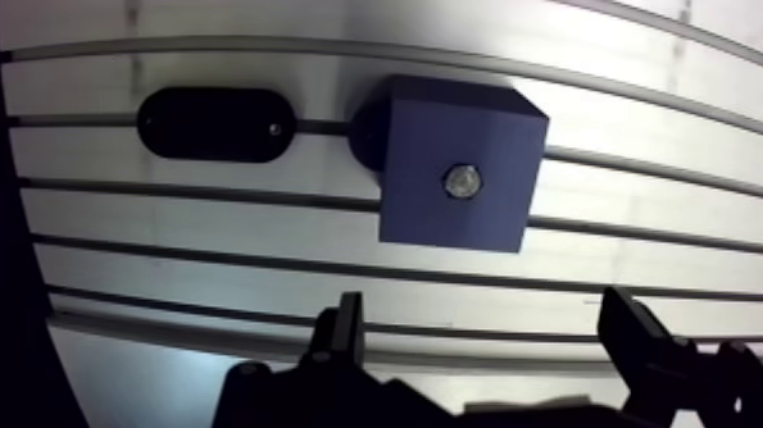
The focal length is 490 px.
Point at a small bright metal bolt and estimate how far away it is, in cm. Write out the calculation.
Location: (462, 181)
Opposite edges: (444, 181), (481, 181)
Size in pixels = 481 - 444 = 37 px
Real size ≈ 1.8 cm
Distance = focal length · real size / size in pixels = 490 · 1.8 / 37 = 23.8 cm
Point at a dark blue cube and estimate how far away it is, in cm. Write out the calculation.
Location: (462, 124)
Opposite edges: (386, 158), (536, 170)
Size in pixels = √((536 - 386)² + (170 - 158)²) = 150 px
Real size ≈ 7.3 cm
Distance = focal length · real size / size in pixels = 490 · 7.3 / 150 = 23.8 cm
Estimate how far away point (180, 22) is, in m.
0.253
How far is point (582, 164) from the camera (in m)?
0.306
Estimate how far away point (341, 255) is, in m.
0.335
